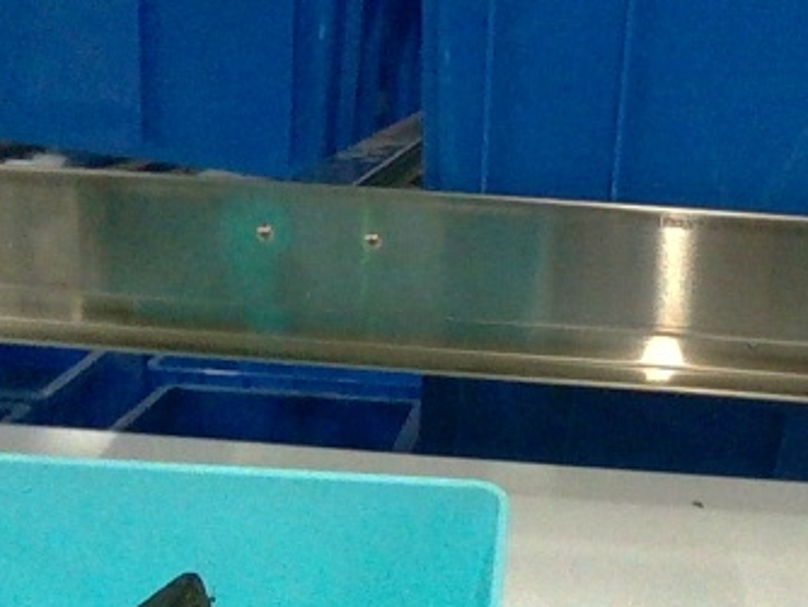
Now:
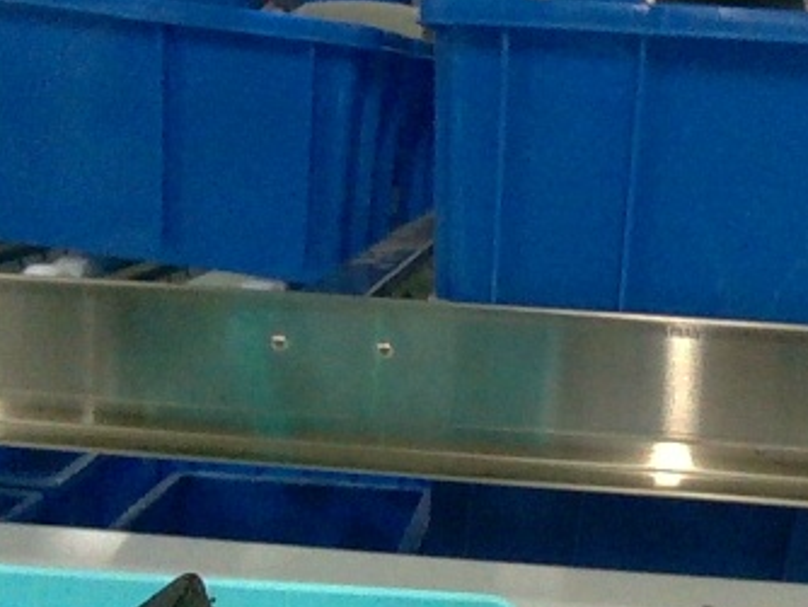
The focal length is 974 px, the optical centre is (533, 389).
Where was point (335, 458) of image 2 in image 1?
[324, 353]
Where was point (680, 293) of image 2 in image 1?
[674, 184]
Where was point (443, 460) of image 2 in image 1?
[434, 355]
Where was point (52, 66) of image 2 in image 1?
out of view
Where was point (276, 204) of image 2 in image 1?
[260, 97]
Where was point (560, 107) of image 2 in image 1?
out of view
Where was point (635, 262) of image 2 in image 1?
[628, 151]
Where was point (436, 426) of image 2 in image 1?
[426, 321]
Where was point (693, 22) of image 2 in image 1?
out of view
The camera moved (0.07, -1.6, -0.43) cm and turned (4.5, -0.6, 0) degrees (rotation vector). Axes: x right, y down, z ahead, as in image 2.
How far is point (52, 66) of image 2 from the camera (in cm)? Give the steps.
Same point in image 1: out of view, so can't triangulate
Estimated depth ~ 61.5 cm
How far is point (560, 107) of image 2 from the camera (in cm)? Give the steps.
Same point in image 1: out of view, so can't triangulate
Estimated depth ~ 47.1 cm
